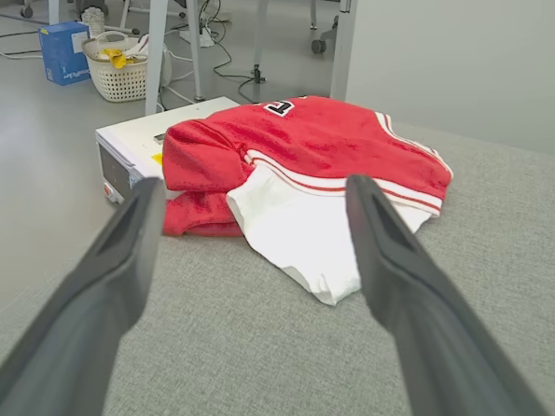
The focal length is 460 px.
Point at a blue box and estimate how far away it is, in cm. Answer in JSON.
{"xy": [65, 35], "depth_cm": 141.7}
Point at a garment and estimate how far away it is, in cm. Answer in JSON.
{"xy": [260, 161], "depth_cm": 32.9}
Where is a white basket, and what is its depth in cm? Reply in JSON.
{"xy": [119, 84], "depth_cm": 130.0}
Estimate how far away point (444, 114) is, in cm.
69.2
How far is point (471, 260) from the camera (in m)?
0.294
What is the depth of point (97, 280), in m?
0.080
